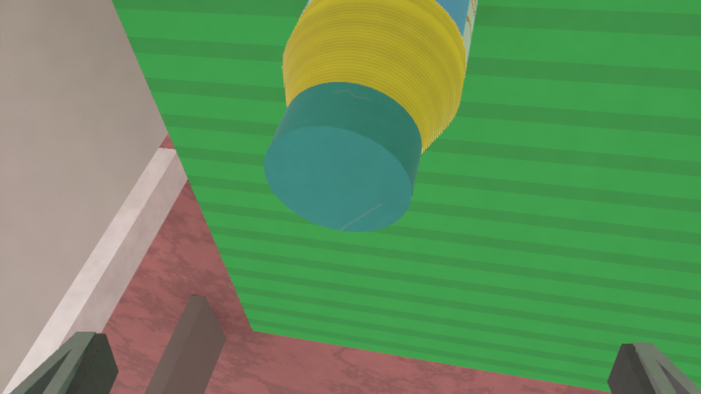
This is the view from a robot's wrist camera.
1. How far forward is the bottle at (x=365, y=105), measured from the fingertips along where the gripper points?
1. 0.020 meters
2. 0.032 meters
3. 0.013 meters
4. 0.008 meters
2
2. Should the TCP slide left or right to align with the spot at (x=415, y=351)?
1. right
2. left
1
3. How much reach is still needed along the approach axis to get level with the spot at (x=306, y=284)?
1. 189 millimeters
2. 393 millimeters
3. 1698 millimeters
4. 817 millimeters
1
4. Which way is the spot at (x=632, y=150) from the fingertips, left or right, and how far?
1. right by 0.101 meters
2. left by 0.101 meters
1
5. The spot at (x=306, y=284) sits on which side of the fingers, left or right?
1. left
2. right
1
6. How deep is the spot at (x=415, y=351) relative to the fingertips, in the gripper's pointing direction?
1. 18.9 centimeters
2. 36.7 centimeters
1
